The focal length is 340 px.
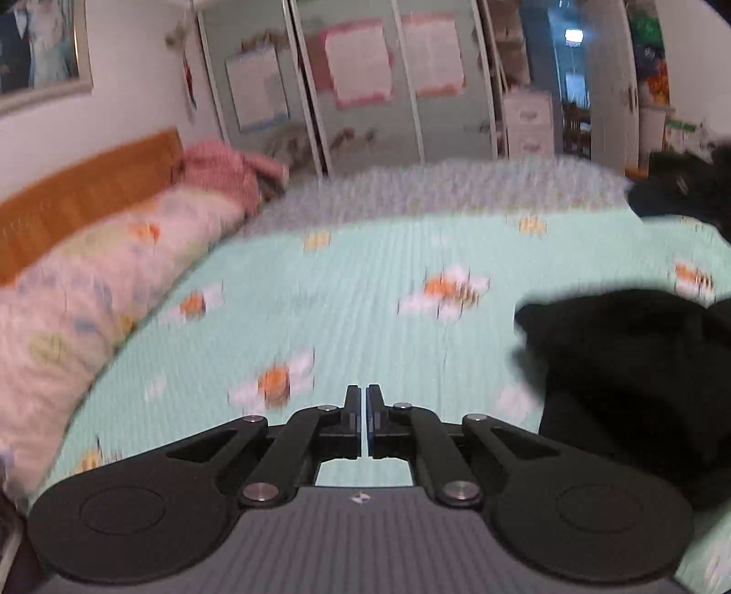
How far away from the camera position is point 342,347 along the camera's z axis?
0.503 meters

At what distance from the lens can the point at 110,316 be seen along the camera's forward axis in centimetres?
62.8

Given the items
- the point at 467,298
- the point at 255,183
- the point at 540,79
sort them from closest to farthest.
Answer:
the point at 467,298 → the point at 255,183 → the point at 540,79

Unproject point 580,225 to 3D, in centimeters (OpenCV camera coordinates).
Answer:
(54.5, -20.5, 69.3)

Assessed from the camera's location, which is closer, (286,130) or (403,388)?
(403,388)

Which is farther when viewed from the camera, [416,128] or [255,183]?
[416,128]

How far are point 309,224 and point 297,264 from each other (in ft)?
0.896

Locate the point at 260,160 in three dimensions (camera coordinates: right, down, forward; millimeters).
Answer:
(-445, -663, 1370)

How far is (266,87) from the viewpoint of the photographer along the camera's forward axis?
197.8 centimetres

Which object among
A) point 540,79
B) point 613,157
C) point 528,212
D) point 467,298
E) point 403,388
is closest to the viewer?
point 403,388

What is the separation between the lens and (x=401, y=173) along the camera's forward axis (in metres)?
1.335

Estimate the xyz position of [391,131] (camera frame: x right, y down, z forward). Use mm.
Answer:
(216, -1220, 2101)

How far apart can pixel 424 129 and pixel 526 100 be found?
0.771 m

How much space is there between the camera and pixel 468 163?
4.345 ft

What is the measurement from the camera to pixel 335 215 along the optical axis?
102.5 cm

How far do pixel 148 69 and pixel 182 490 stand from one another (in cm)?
236.7

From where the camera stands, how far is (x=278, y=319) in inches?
23.53

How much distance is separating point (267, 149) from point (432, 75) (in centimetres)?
129.7

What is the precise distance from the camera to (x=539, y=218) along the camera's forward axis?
76.2cm

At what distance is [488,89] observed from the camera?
6.047 feet

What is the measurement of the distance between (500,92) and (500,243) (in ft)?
6.085

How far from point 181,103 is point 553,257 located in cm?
235.3

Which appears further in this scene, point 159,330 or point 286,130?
point 286,130
